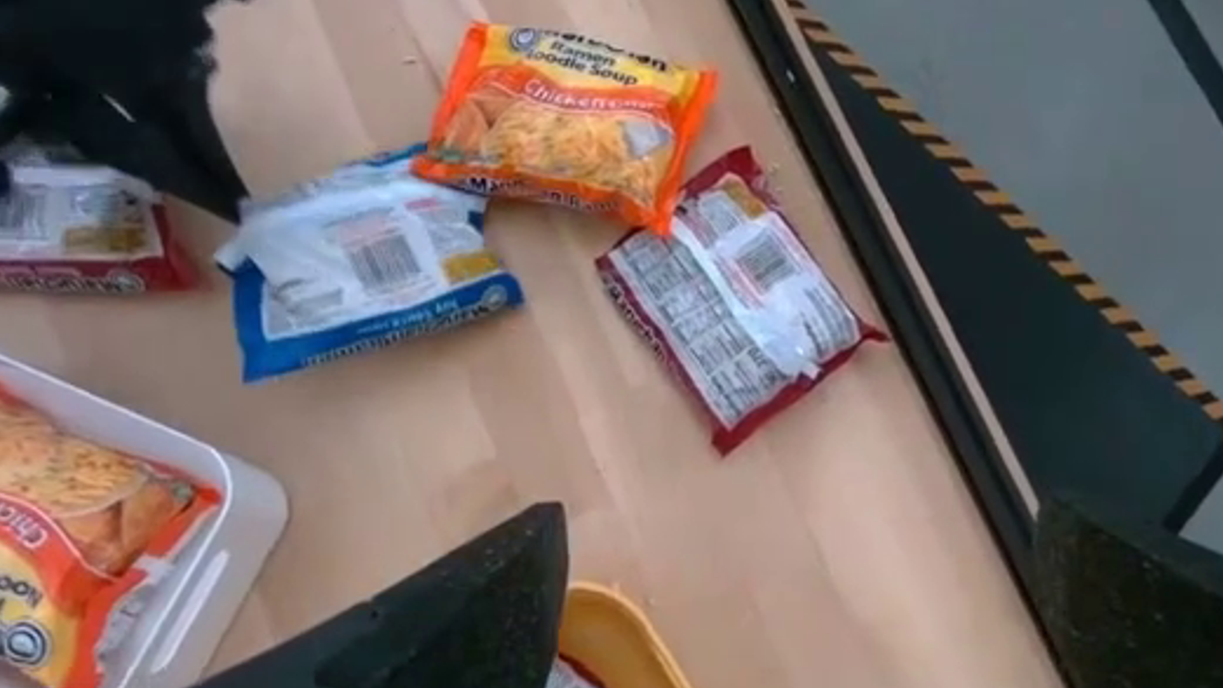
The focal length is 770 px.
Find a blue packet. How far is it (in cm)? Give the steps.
Position in the image: (360, 264)
Edge pixels: (233, 293), (481, 223)
Size in the image = √((481 − 233)² + (293 − 223)²) = 258 px
Physical size ≈ 13.0 cm
Distance from the camera = focal length × physical size / size in the image = 770 × 13.0 / 258 = 38.8 cm
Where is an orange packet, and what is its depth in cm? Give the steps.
Position in the image: (569, 116)
Edge pixels: (444, 92), (686, 152)
Size in the image = √((686 − 444)² + (152 − 92)²) = 249 px
Physical size ≈ 14.1 cm
Distance from the camera = focal length × physical size / size in the image = 770 × 14.1 / 249 = 43.6 cm
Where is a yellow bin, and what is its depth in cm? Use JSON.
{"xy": [611, 639], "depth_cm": 36.4}
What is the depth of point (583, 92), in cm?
42.3
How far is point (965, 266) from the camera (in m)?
1.365
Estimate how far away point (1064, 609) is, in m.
0.096
